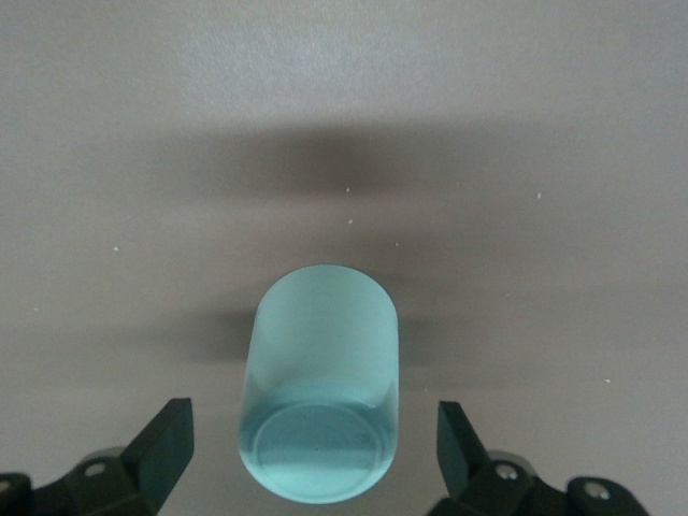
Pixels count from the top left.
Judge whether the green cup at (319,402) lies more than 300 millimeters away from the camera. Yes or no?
no
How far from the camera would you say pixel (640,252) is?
203 millimeters
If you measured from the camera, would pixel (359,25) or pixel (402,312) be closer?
pixel (359,25)
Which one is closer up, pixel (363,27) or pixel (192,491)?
pixel (363,27)
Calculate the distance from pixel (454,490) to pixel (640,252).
155 millimeters
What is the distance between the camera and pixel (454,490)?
124 millimeters
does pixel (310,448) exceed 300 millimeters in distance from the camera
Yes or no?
no
